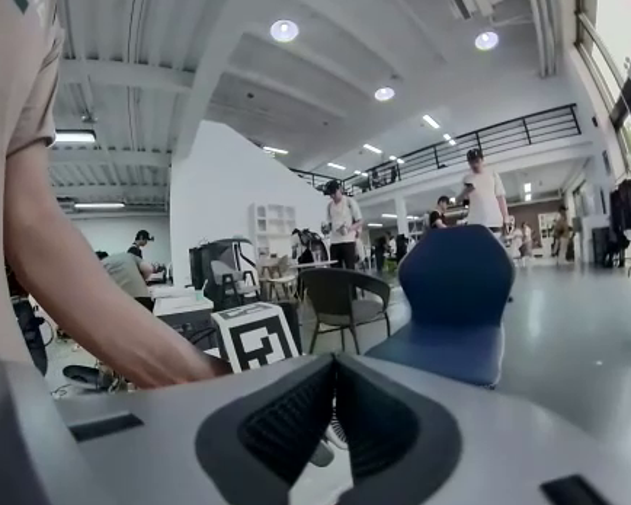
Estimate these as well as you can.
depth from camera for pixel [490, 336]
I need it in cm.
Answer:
about 56.0 cm
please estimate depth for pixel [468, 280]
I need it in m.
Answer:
about 0.691 m
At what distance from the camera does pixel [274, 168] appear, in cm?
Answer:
about 471.1 cm
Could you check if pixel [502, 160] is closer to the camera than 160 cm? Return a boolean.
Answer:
false
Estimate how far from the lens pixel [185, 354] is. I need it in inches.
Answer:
about 8.5 in
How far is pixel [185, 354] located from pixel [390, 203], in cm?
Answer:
about 666.7 cm
